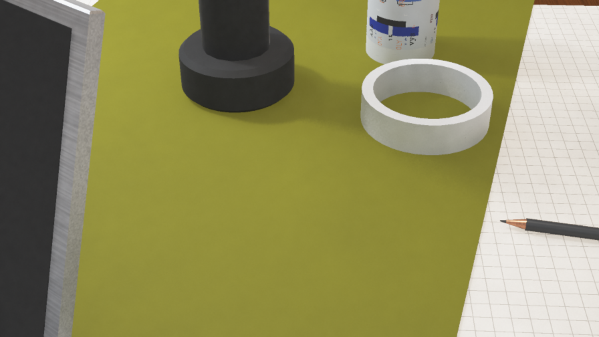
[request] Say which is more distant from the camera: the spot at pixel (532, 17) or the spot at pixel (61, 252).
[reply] The spot at pixel (532, 17).
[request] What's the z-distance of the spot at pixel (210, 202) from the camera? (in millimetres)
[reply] ~544 mm.
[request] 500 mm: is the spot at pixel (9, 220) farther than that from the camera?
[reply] No.
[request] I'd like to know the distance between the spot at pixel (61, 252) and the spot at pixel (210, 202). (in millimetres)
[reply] ~183 mm.
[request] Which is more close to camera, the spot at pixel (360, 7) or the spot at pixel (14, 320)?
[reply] The spot at pixel (14, 320).
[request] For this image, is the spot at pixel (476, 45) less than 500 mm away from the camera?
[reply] No.
